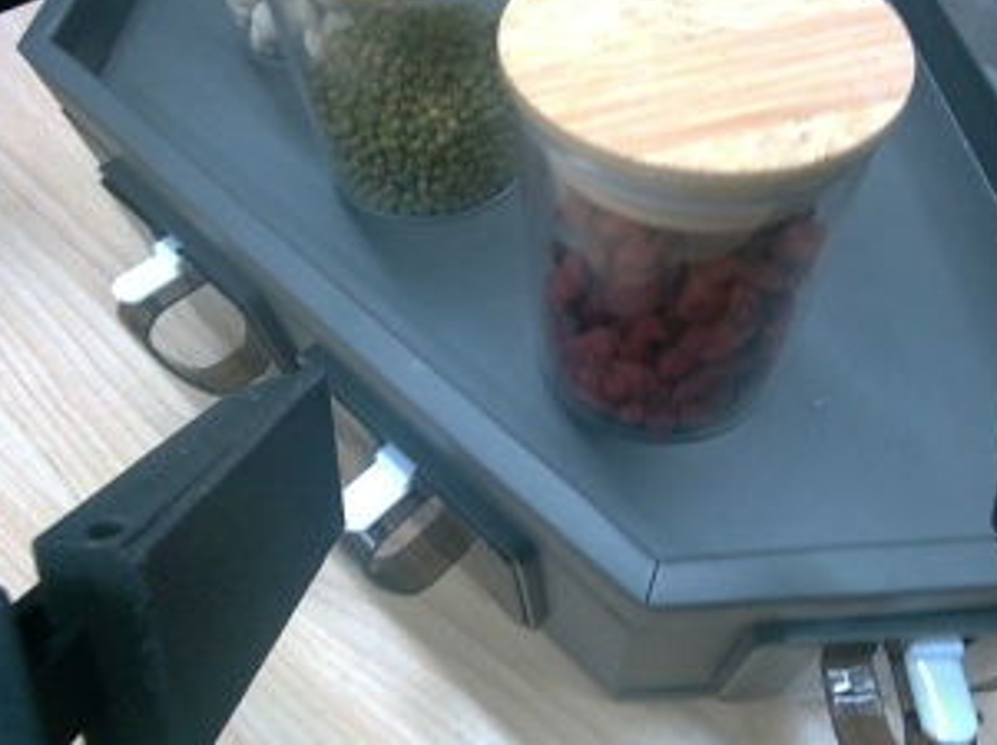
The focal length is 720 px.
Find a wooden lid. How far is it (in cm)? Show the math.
Pixel: (710, 64)
Opposite edges: (505, 72), (912, 72)
Apparent size = 912 - 505 = 407 px
Real size ≈ 6.5 cm
Depth = focal length × real size / apparent size = 720 × 6.5 / 407 = 11.5 cm
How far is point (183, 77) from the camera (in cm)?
23.4
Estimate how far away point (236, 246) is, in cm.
17.4
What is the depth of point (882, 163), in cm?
22.3
